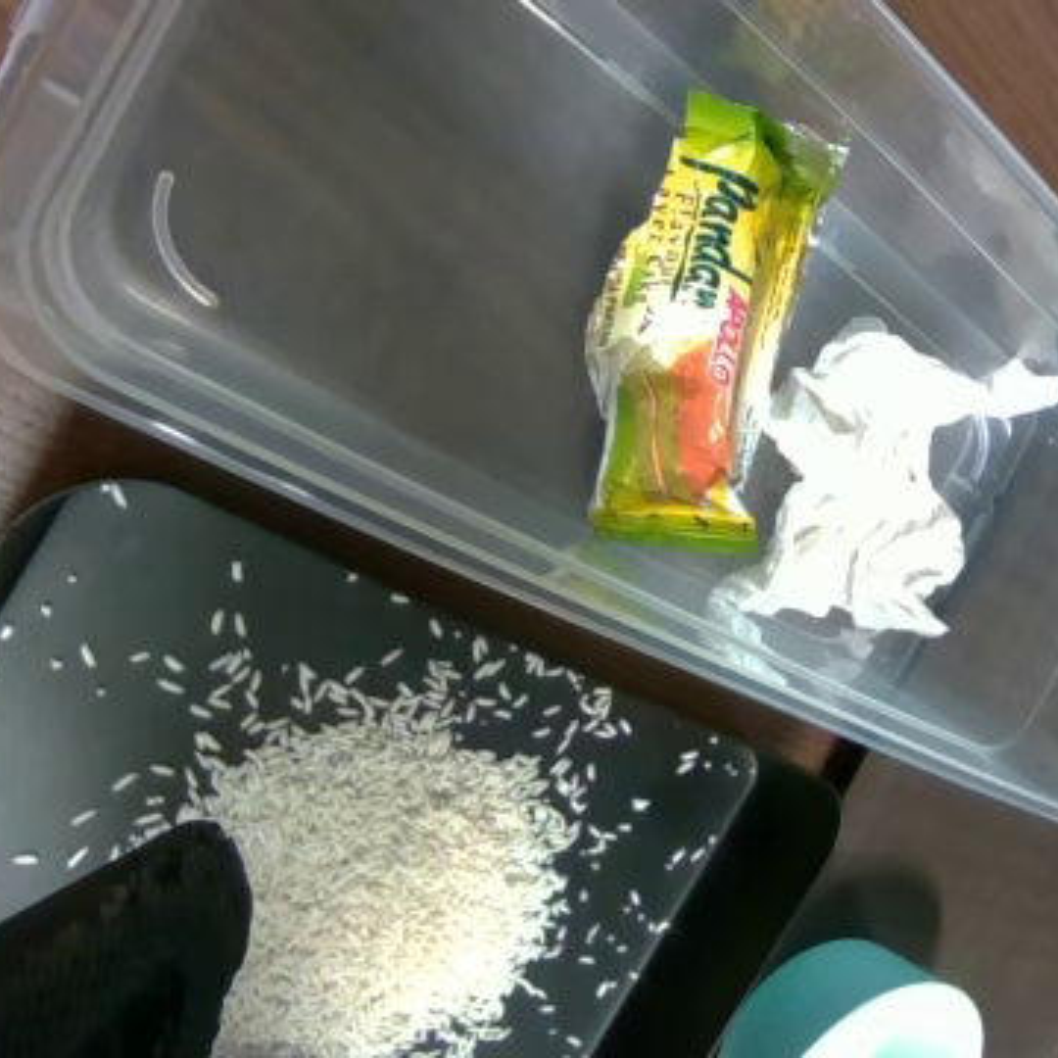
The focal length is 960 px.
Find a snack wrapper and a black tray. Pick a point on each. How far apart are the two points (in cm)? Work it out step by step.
Snack wrapper: at (695, 307), depth ~ 25.0 cm
Black tray: at (107, 574), depth ~ 23.7 cm
Gap in the image plane ~ 16.3 cm
Depth gap = 25.0 - 23.7 = 1.3 cm
Total distance = sqrt(gap in the image plane**2 + depth gap**2) = sqrt(16.3**2 + 1.3**2) = 16.4 cm
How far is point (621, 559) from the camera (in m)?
0.302
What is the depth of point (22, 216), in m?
0.208
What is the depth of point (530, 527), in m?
0.284
